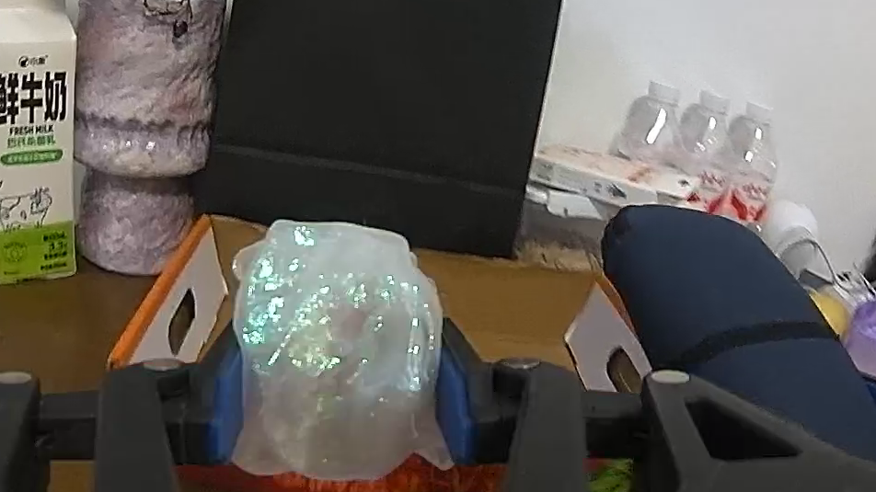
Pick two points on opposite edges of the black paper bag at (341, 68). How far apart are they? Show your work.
Physical span ≈ 25.4 cm
Edge pixels: (224, 48), (542, 103)
Span in the image = √((542 - 224)² + (103 - 48)²) = 323 px
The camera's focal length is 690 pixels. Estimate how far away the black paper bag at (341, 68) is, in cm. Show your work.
Depth = focal length × physical span / span in the image = 690 × 25.4 / 323 = 54.3 cm
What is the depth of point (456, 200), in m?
0.55
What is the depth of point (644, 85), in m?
0.65
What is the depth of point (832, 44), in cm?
63.3
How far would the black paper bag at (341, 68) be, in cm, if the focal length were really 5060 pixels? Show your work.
Depth = focal length × physical span / span in the image = 5060 × 25.4 / 323 = 397.9 cm
